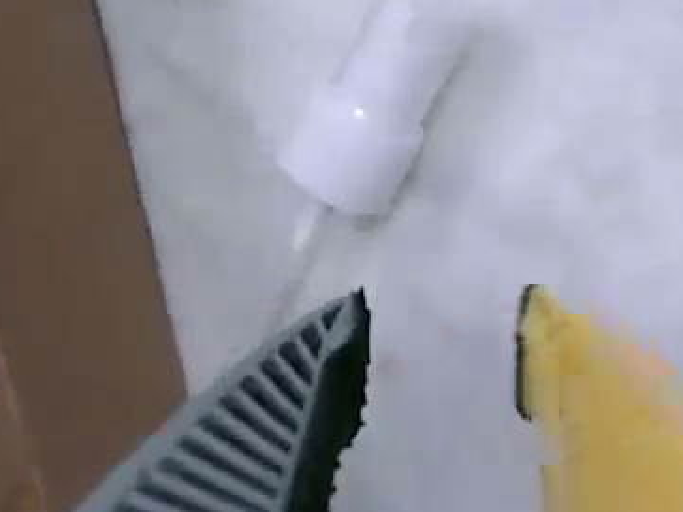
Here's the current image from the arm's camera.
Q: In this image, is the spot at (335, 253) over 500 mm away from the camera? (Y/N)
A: N
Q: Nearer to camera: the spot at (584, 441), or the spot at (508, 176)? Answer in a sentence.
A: The spot at (584, 441) is closer.
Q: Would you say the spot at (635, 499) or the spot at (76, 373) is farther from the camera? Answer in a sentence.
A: The spot at (76, 373) sits farther back.
